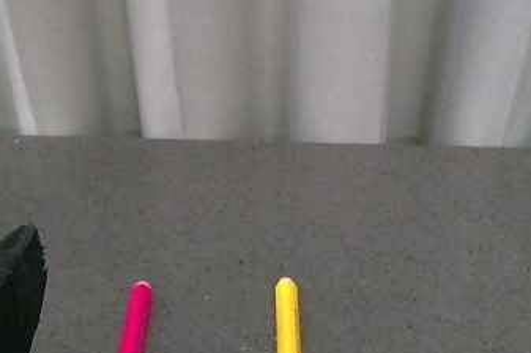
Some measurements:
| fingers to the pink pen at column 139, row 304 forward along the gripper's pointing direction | 23.4 cm. |
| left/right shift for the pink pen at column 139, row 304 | 7.9 cm to the left. |
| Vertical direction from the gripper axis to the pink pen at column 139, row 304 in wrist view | Down. |
